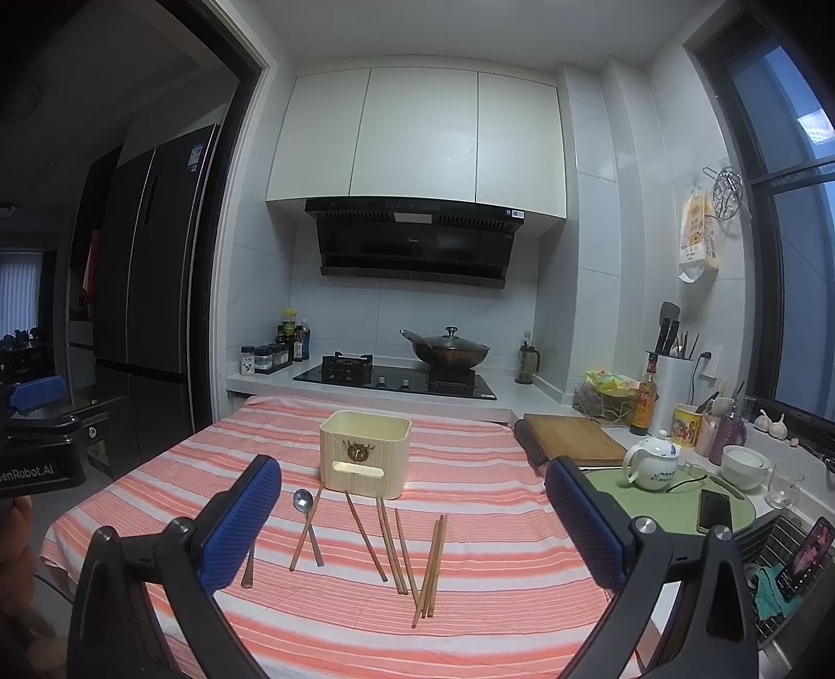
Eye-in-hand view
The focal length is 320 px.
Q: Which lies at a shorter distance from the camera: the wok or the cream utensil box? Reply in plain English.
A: Closer: the cream utensil box
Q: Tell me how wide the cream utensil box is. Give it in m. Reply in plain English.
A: roughly 0.159 metres
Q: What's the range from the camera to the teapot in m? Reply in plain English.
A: The teapot sits about 0.428 metres away.
